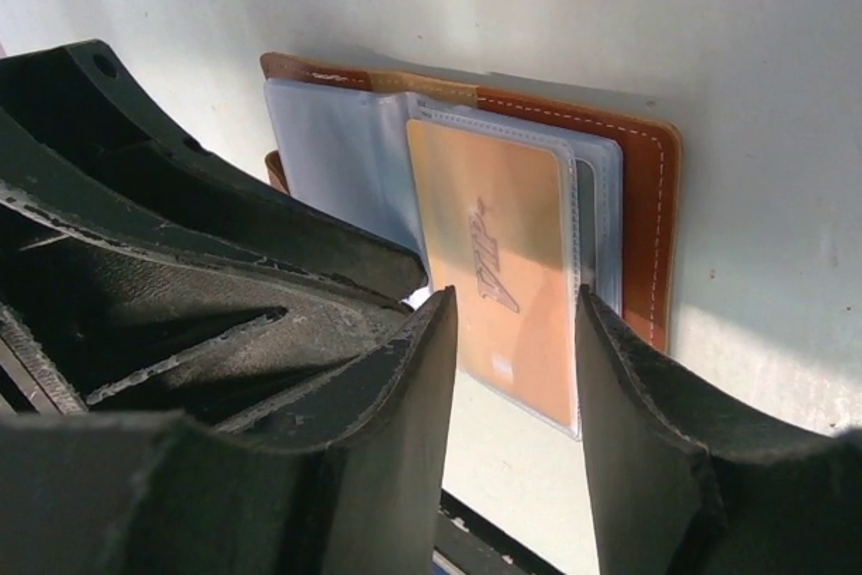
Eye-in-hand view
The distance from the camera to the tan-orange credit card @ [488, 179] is sixteen centimetres.
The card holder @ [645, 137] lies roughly five centimetres from the fingertips.
